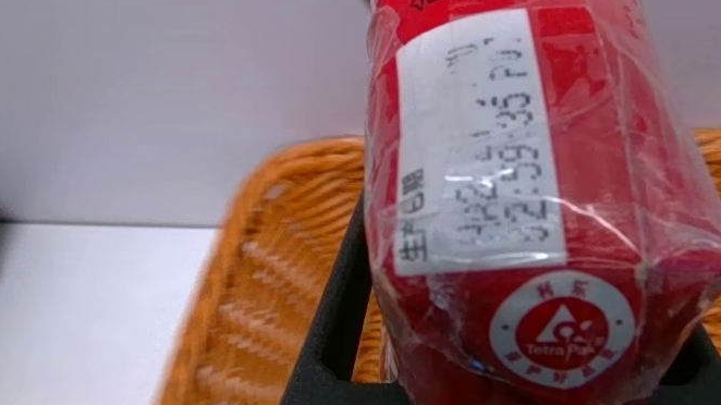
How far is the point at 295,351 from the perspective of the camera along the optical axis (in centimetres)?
30.5

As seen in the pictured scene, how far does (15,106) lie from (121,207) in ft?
0.317

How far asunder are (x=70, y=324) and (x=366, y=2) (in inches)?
11.61

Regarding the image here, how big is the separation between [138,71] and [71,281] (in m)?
0.200

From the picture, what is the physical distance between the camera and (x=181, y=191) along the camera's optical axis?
0.392m

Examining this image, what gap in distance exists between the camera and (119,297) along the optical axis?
425 mm

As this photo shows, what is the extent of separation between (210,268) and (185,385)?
0.157ft

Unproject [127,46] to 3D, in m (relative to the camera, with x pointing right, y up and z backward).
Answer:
(-0.090, 0.061, -0.283)

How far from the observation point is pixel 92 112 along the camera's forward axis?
337 millimetres

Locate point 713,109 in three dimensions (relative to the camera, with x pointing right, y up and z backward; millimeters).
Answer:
(122, 32, -232)

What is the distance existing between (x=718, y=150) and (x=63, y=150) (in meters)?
0.315

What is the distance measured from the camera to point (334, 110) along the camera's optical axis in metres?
0.288

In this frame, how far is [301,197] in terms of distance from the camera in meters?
0.307

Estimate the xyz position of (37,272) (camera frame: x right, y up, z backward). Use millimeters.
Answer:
(-201, -44, -463)

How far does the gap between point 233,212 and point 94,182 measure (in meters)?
0.142

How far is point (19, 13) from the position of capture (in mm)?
282

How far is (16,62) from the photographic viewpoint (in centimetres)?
31.4

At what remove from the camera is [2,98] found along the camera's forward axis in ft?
1.137
